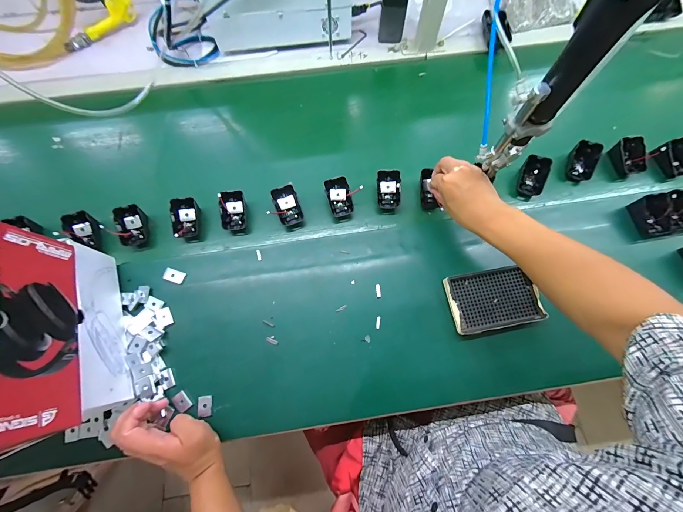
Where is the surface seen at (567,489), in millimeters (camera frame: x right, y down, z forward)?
(174, 181, 226)

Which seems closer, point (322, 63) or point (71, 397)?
point (71, 397)

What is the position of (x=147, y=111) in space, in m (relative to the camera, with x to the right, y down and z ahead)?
(-0.412, -0.308, 0.621)

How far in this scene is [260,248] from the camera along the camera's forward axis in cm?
51.8

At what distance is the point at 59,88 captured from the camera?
676 millimetres

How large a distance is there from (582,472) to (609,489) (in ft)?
0.057

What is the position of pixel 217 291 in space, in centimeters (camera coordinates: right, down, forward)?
(-20.7, 6.0, 48.7)

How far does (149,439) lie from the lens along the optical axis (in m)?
0.367

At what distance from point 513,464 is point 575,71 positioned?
0.390 m

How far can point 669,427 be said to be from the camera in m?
0.235

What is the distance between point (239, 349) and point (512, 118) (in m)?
0.491

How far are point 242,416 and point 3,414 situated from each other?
0.252 metres

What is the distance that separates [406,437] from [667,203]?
595mm

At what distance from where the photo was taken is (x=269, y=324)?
1.562ft

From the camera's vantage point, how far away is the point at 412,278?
0.499 m

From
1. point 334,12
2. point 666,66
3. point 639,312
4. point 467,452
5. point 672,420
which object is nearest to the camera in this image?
point 672,420

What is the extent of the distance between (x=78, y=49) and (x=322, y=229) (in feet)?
2.359

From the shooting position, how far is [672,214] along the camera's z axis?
512 mm

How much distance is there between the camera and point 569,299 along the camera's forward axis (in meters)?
0.381

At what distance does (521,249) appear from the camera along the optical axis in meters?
0.398

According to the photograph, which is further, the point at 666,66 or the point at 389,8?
the point at 666,66

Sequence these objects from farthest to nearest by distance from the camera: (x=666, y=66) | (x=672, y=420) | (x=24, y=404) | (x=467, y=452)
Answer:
(x=666, y=66)
(x=467, y=452)
(x=24, y=404)
(x=672, y=420)

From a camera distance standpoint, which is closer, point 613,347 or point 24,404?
point 24,404
